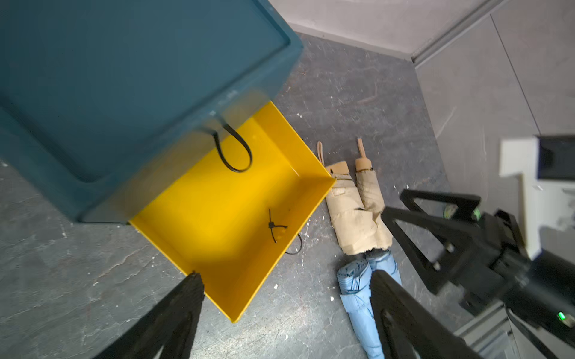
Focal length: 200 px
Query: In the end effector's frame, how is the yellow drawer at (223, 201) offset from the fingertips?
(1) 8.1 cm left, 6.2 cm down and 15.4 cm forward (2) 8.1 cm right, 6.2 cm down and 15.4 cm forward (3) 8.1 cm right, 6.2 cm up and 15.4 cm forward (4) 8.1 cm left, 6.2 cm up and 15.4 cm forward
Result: 1
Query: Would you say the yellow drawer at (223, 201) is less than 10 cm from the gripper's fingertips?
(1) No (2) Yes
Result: 1
